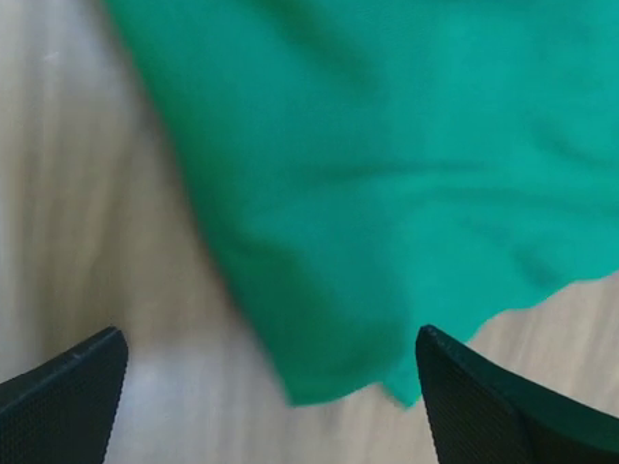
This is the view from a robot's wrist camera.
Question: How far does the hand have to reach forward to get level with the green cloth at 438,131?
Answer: Around 4.9 cm.

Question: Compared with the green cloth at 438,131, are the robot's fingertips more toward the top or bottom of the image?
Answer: Bottom.

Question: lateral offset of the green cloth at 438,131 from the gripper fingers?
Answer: 5.0 cm right.

